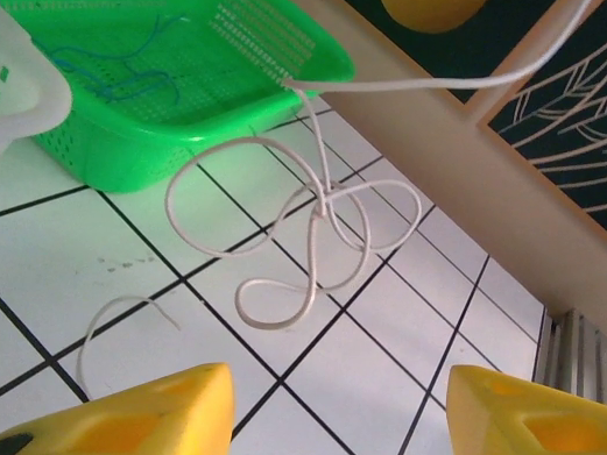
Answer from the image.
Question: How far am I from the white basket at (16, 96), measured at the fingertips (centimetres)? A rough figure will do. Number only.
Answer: 24

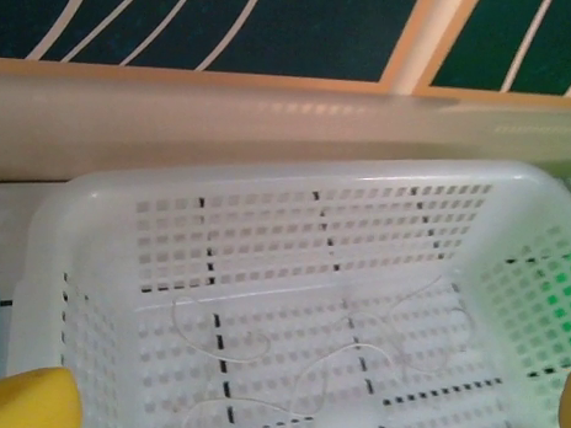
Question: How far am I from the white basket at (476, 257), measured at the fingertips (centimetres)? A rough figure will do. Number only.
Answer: 33

